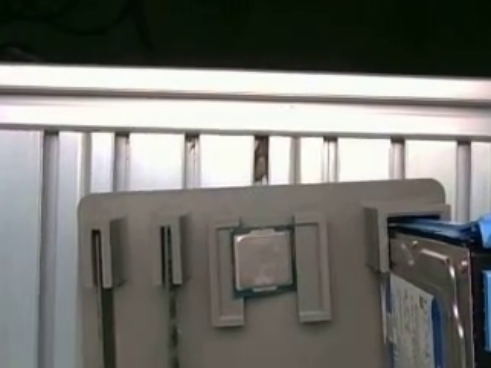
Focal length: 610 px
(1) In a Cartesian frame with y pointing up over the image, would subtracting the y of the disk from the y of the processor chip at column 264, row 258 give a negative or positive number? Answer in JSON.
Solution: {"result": "positive"}
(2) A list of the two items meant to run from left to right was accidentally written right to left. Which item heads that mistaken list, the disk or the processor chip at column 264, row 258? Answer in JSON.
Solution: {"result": "the disk"}
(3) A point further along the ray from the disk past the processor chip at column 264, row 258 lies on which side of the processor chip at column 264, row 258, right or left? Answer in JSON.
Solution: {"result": "left"}
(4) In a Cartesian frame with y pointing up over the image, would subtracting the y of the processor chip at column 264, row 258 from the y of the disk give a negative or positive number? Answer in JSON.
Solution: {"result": "negative"}
